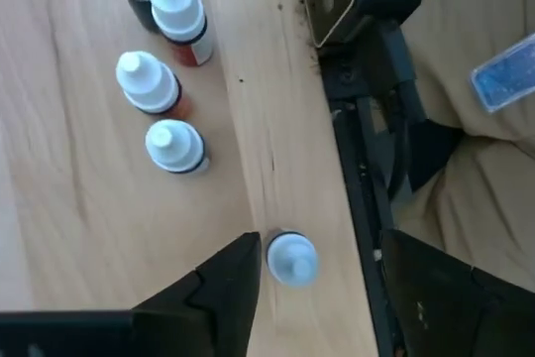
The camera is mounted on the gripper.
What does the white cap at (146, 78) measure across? About 0.023m.
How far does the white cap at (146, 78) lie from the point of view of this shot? About 0.099m.
